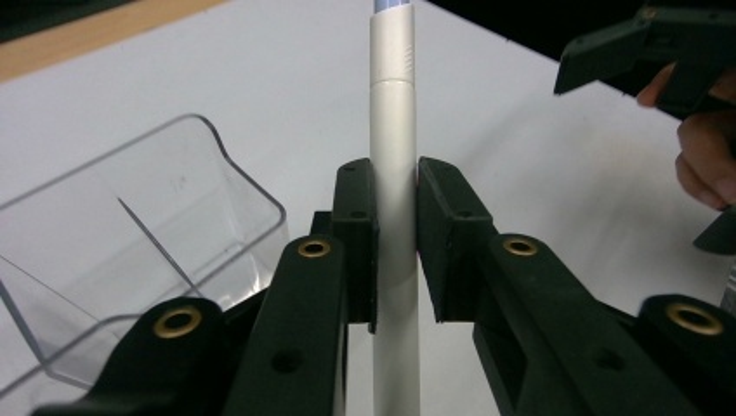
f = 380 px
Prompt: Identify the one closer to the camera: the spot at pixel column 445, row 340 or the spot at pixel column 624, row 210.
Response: The spot at pixel column 445, row 340

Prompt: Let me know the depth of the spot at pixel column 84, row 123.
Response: About 28.4 cm

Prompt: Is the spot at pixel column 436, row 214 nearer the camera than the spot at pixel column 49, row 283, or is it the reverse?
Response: The spot at pixel column 436, row 214

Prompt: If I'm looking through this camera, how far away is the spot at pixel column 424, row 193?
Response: About 8.9 cm

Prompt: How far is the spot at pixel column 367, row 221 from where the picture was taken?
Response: About 7.1 cm

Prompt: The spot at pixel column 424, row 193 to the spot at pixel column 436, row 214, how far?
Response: About 1.1 cm

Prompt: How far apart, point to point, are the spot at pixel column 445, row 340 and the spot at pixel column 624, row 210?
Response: About 16.7 cm

